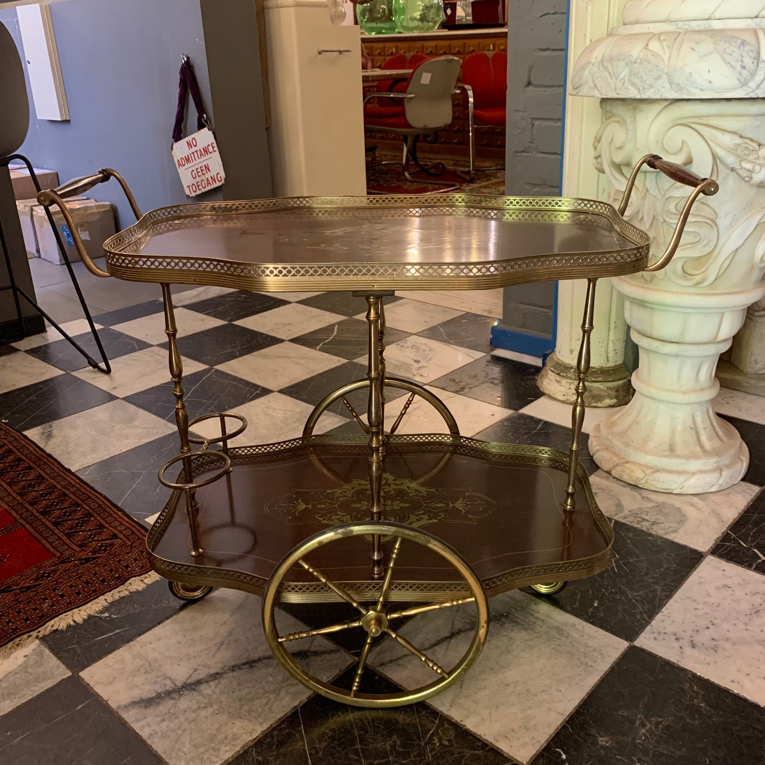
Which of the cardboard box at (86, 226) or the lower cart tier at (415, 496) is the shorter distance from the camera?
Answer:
lower cart tier
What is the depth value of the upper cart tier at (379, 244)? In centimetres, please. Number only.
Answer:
155.5
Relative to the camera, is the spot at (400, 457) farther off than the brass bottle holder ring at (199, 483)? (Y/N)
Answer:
Y.
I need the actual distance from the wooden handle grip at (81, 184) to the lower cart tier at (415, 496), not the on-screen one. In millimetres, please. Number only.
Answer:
643
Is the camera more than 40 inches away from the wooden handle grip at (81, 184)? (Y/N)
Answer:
Y.
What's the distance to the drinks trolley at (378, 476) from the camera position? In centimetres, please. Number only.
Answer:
158.4
